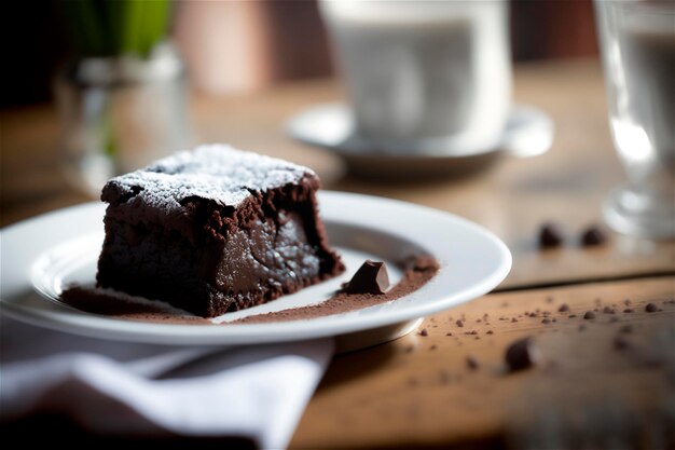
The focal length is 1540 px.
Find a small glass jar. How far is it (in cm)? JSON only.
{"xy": [121, 113], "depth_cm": 80.3}
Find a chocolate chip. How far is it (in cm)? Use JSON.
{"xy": [369, 278], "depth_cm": 59.9}
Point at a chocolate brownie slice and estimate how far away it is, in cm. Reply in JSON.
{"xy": [215, 231], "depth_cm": 59.0}
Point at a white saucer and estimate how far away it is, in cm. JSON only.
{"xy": [416, 153], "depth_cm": 77.3}
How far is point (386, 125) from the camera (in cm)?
80.2
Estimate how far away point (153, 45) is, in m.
0.825
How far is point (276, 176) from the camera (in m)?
0.616
